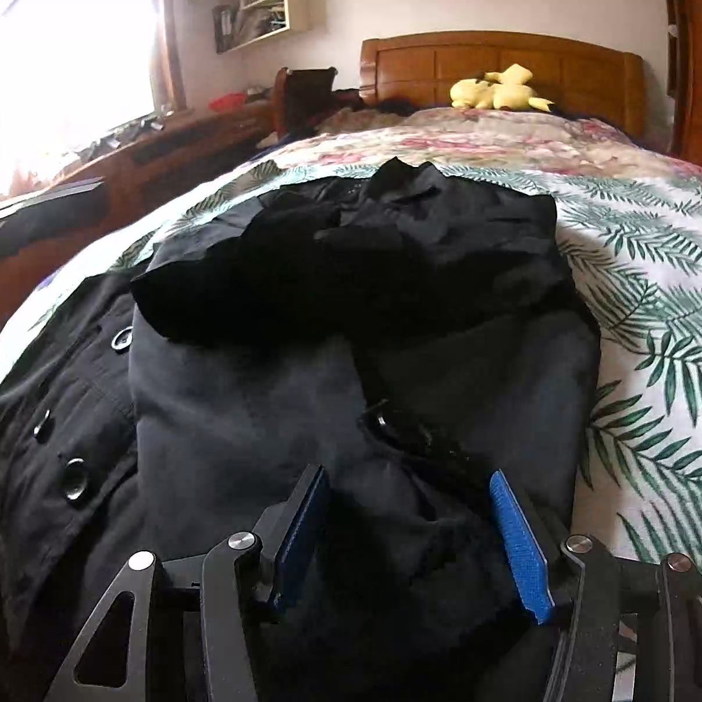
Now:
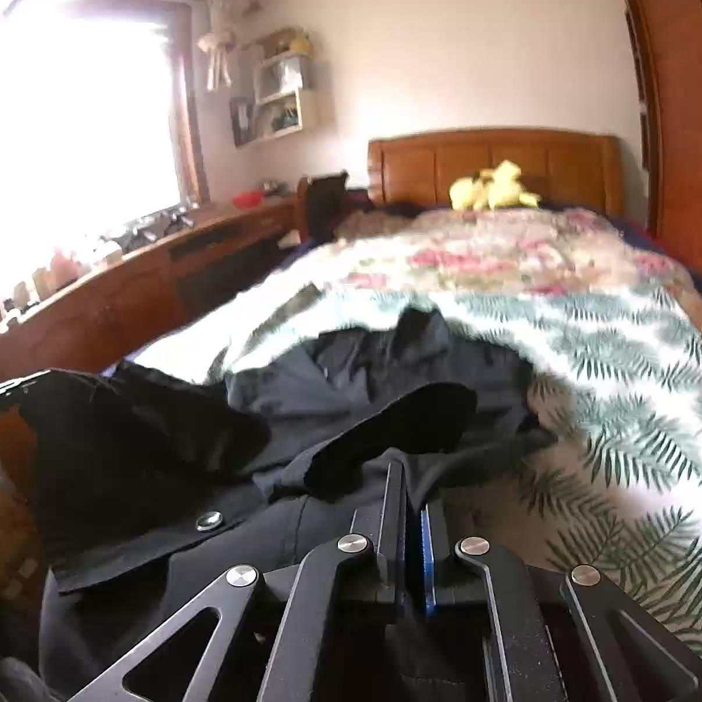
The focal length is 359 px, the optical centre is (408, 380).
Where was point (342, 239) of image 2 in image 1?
[324, 134]
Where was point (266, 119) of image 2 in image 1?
[250, 24]
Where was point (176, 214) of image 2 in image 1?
[145, 120]
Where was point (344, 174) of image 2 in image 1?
[331, 69]
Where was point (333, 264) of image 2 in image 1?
[306, 151]
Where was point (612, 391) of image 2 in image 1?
[670, 278]
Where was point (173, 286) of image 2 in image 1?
[134, 192]
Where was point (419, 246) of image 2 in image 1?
[410, 135]
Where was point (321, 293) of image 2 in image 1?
[282, 171]
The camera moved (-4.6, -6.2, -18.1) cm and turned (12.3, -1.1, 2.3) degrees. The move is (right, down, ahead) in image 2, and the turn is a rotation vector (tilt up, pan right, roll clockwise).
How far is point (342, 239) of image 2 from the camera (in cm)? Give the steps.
Same point in image 1: (324, 134)
Lens distortion: too large to triangulate
Depth ≈ 151.6 cm
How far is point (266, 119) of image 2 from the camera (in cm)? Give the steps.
Same point in image 1: (250, 24)
Lens distortion: too large to triangulate
Depth ≈ 170.2 cm
